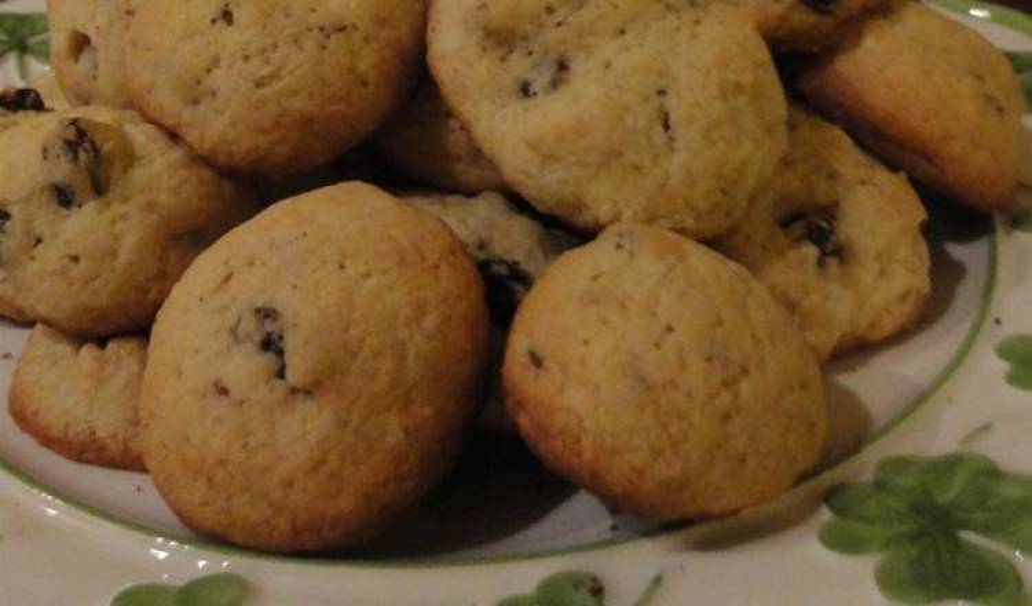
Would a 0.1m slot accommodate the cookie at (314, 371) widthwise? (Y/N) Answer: Y.
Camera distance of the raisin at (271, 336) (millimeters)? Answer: 269mm.
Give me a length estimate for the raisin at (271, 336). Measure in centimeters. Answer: 1.1cm.
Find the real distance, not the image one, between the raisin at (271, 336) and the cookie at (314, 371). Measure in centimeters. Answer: 0.9cm.
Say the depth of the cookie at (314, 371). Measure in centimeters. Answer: 26.6cm.
